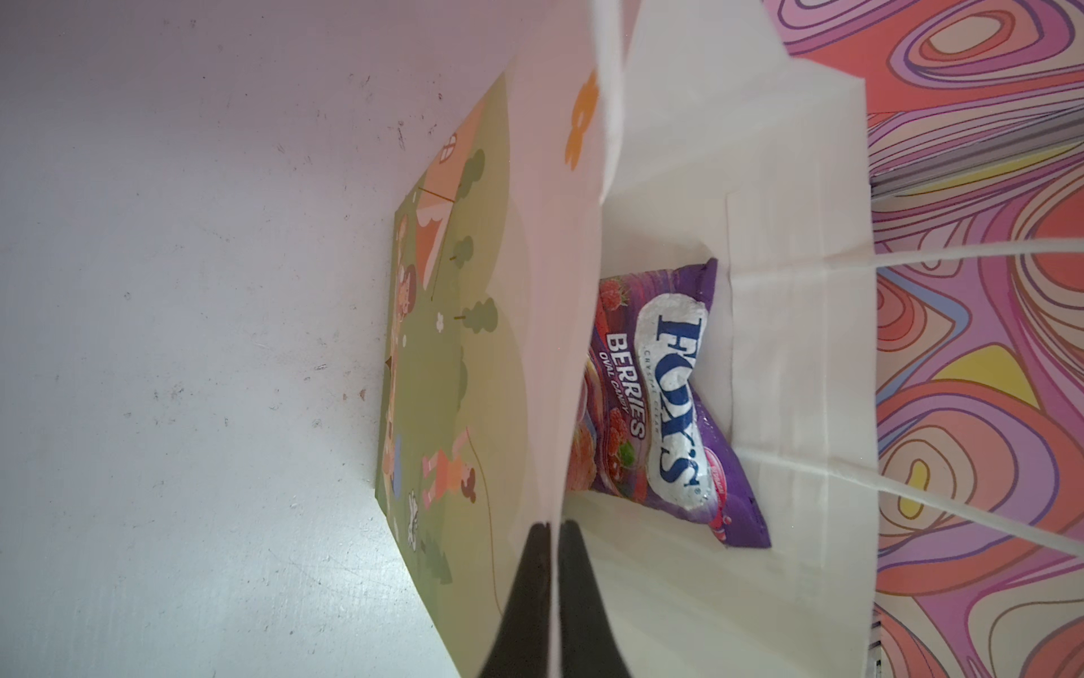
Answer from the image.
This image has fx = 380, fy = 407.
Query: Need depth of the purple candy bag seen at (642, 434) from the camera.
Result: The distance from the camera to the purple candy bag seen at (642, 434) comes out to 19 cm.
